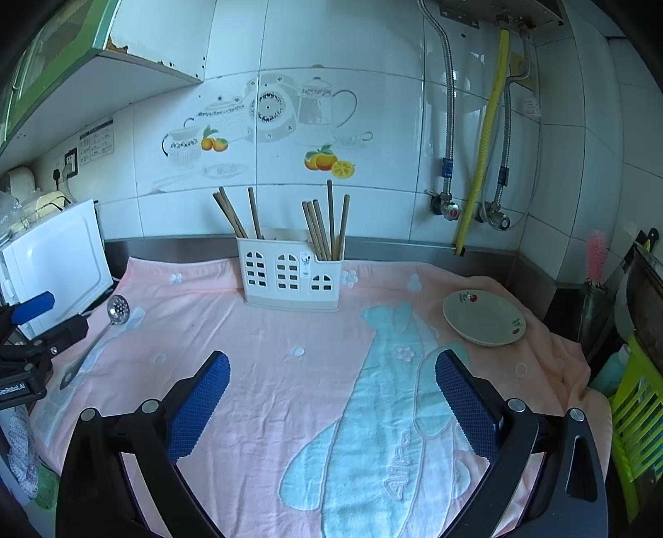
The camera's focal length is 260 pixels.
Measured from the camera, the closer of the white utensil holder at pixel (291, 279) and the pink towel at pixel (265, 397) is the pink towel.
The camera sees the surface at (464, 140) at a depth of 426 mm.
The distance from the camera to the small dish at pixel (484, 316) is 466 mm.
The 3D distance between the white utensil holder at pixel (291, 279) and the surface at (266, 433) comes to 272 mm.
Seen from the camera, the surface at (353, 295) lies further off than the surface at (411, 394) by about 224 mm.
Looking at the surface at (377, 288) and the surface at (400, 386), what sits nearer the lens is the surface at (400, 386).
